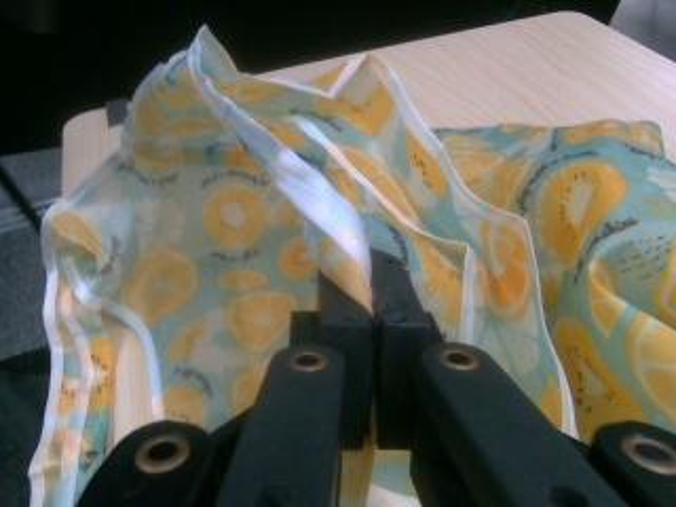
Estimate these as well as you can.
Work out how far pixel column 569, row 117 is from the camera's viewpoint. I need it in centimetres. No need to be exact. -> 42 cm
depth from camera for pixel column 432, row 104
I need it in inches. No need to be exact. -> 17 in
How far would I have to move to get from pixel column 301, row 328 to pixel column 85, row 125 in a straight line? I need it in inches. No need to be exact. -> 17 in
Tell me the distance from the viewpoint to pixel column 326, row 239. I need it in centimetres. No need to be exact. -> 10 cm
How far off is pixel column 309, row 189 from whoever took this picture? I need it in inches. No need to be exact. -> 5 in
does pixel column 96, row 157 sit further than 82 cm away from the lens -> no
